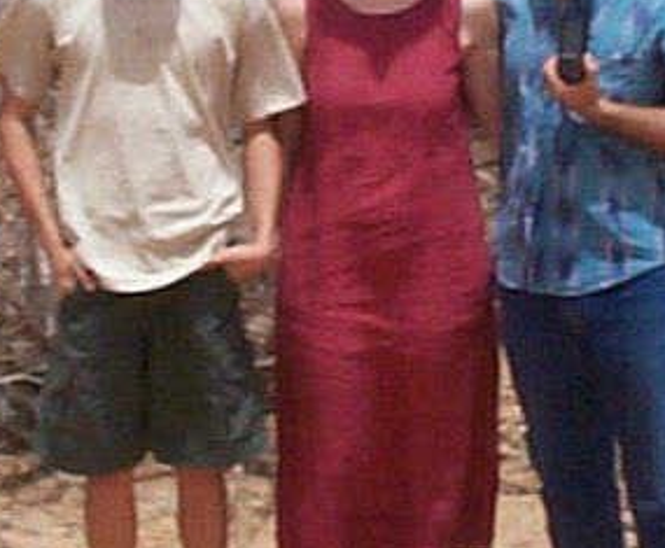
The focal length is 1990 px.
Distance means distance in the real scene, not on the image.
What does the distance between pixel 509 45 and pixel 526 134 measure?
0.18m

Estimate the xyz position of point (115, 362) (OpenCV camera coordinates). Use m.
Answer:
(-0.42, 0.17, 3.87)

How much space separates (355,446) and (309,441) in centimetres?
10

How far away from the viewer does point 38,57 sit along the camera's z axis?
3.80 meters

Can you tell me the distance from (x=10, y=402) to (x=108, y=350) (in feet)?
5.94

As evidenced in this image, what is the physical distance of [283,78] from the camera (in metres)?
3.78

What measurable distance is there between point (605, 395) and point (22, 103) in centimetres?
125

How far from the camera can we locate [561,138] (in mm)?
3626

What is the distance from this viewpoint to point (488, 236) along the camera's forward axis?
448 cm

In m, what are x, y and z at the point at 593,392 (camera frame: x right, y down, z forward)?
(0.51, 0.23, 3.86)

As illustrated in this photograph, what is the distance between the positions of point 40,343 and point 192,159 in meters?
1.84

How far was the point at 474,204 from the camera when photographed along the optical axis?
3915mm

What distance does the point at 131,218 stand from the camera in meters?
3.78

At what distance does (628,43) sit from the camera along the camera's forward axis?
355cm

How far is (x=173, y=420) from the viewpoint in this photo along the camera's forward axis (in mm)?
3933

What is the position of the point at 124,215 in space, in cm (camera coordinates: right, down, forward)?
(-39, -11, 378)

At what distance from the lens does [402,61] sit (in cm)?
379

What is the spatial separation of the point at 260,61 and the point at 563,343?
79 cm
